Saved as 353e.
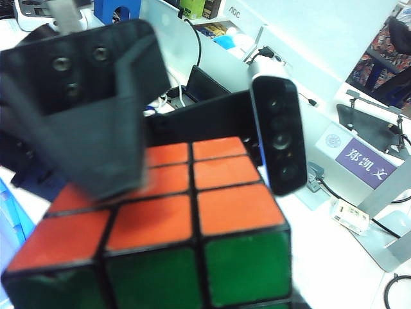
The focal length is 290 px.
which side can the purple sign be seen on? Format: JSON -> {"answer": "right"}
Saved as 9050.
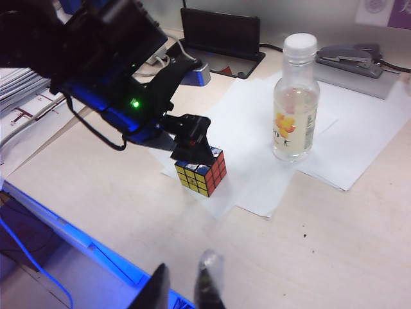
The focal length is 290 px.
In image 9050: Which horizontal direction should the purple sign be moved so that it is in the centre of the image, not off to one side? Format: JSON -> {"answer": "left"}
